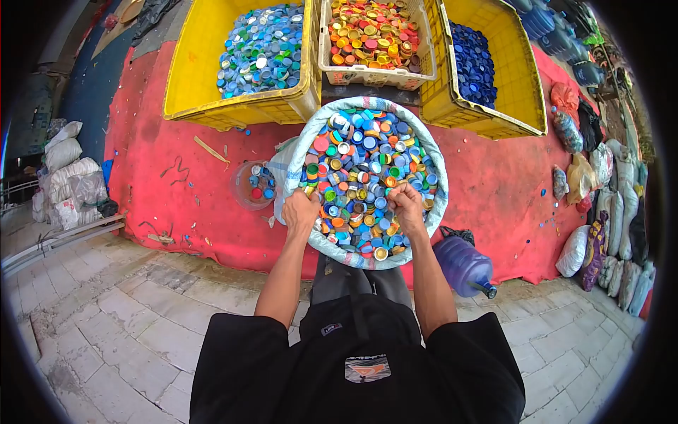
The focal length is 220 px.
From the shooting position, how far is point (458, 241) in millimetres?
1139

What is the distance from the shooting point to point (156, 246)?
129.8 cm

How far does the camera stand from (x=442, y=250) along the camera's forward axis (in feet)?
3.688

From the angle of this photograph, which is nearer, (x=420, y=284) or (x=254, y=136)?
(x=420, y=284)

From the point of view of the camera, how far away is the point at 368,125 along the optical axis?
20.61 inches

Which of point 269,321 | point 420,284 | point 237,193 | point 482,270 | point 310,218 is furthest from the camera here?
point 237,193

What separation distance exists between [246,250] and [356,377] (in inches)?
48.93

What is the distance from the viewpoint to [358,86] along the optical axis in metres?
0.680

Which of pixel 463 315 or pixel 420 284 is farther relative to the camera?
pixel 463 315

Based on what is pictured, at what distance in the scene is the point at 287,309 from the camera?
381mm

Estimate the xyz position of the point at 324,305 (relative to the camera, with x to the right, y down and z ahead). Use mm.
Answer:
(-20, 258, 568)

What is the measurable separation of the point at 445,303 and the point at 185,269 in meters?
1.401

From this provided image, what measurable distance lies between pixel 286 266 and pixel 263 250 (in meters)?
0.983

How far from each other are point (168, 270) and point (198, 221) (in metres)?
0.406

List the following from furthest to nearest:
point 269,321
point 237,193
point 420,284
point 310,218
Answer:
point 237,193
point 310,218
point 420,284
point 269,321

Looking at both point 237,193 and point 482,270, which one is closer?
point 482,270

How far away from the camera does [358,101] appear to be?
0.509 metres

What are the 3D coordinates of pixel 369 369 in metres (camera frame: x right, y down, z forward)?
(0.054, 0.229, 0.254)

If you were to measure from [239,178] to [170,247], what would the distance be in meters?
0.908

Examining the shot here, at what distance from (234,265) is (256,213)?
14.77 inches

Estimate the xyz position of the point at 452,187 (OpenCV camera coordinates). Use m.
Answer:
(0.767, -0.162, 1.219)

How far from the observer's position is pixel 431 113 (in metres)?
0.651

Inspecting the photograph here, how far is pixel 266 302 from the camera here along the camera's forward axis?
0.373 m
